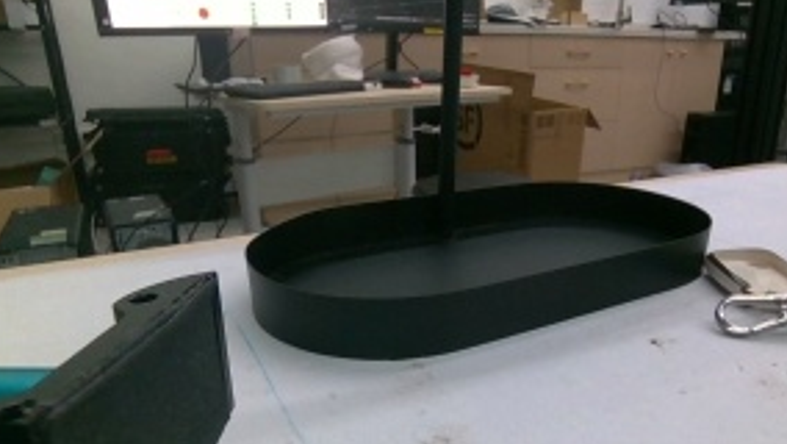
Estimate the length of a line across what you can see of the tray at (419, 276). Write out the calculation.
True span ≈ 25.3 cm
Edges: (254, 297), (705, 240)
Span in pixels = √((705 - 254)² + (297 - 240)²) = 455 px
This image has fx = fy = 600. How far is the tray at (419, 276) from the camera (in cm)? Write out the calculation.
Distance from the camera = focal length × true span / span in pixels = 600 × 25.3 / 455 = 33.4 cm
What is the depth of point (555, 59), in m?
2.963
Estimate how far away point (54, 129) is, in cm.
260.0
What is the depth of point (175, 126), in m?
2.625
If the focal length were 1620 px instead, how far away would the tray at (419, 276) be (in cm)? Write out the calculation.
Distance from the camera = focal length × true span / span in pixels = 1620 × 25.3 / 455 = 90.1 cm
